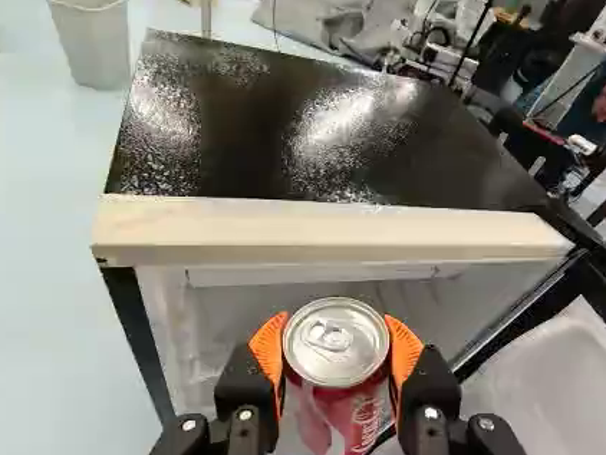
what depth is pixel (276, 36) at
[A] 307.3 cm [B] 172.9 cm [C] 546.4 cm [D] 971.6 cm
[A]
Tell which is farther away: pixel (53, 260) or pixel (52, 437).
[A] pixel (52, 437) [B] pixel (53, 260)
[B]
Estimate the camera's range to pixel (125, 32).
[A] 403.7 cm [B] 183.7 cm
[B]
From this vantage point, how far off is pixel (374, 358)?
[A] 14.9 cm [B] 27.0 cm
[A]
Could you estimate how far pixel (563, 240) is from the camera?
[A] 66.4 cm [B] 17.1 cm [C] 33.6 cm
[C]
Please tell me the depth of pixel (448, 26) as seen from the camera.
[A] 217.6 cm [B] 46.2 cm [C] 100.2 cm
[A]
